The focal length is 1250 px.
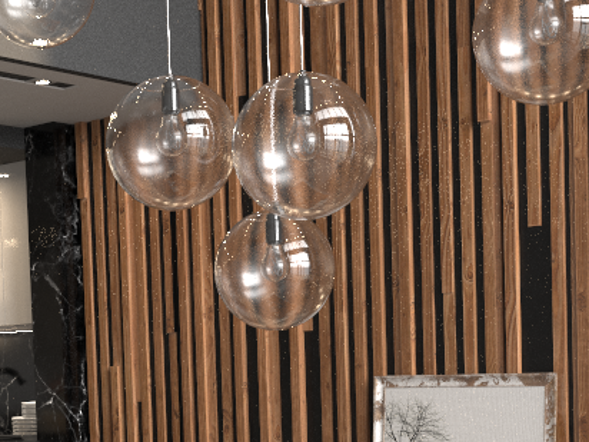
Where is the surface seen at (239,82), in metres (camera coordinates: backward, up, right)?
(-5.32, 0.56, -0.23)

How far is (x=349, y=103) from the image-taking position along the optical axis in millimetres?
2054

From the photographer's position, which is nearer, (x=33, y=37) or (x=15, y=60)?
(x=33, y=37)

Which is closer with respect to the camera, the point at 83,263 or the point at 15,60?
the point at 15,60

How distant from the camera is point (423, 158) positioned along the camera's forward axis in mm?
4773

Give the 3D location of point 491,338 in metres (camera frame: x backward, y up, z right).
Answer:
(-4.55, -0.42, 0.70)

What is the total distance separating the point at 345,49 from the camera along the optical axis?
503 centimetres

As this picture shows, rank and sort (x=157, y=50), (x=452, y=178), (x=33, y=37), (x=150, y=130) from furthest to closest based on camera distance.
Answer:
(x=157, y=50) → (x=452, y=178) → (x=150, y=130) → (x=33, y=37)

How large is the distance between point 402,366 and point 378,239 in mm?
492

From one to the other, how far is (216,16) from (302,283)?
3.15 m

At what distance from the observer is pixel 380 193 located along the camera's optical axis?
4.88 m

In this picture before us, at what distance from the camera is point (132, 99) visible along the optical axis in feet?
7.34

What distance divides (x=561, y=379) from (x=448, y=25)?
1344 millimetres

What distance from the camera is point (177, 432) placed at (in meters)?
5.41

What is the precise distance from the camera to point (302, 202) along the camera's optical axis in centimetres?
205

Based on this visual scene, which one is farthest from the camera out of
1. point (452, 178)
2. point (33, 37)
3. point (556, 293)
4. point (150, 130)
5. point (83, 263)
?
point (83, 263)

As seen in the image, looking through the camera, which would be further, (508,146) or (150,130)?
(508,146)

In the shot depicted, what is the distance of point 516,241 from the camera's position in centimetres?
452

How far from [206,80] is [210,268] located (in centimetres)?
79

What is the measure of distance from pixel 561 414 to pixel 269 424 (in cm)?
125

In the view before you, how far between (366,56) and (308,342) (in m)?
1.11

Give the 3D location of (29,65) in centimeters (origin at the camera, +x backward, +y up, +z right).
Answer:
(-468, 57, -98)

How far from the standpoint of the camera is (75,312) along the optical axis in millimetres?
5759
